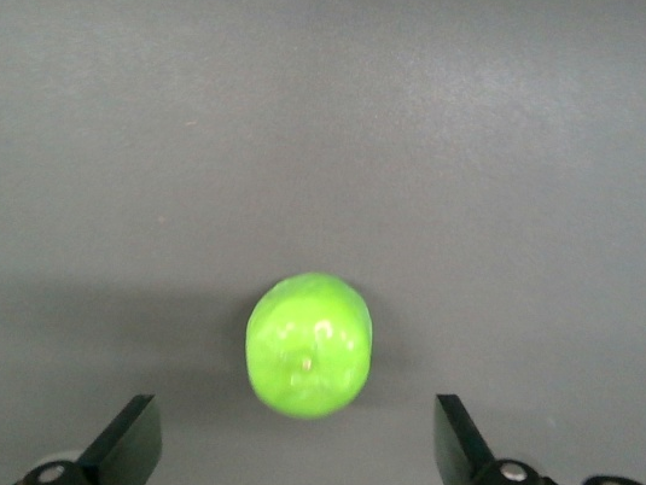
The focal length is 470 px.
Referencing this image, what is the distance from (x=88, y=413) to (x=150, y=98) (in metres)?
0.209

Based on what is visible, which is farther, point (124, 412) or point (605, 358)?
point (605, 358)

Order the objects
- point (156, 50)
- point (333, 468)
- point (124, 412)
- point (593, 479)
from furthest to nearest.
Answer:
point (333, 468)
point (156, 50)
point (124, 412)
point (593, 479)

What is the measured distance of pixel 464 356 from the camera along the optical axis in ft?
0.995

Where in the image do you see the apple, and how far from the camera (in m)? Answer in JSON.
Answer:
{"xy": [308, 344], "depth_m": 0.229}

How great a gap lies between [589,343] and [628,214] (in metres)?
0.086

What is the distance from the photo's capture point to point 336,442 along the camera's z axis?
0.307 metres

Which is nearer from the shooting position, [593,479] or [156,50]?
[593,479]

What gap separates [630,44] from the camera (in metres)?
0.288

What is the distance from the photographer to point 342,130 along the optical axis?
0.956 feet

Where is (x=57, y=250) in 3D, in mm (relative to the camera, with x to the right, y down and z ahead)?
(-171, 5, 297)

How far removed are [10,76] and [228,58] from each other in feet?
0.451

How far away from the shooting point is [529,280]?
300mm

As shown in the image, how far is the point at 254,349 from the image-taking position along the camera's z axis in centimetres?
24.1

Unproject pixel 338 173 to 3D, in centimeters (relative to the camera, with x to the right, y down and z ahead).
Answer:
(1.0, -4.3, 29.4)

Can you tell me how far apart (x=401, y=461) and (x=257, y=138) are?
23.1cm

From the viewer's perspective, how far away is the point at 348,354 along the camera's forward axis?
0.233 m

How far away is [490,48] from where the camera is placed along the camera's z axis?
0.945 ft
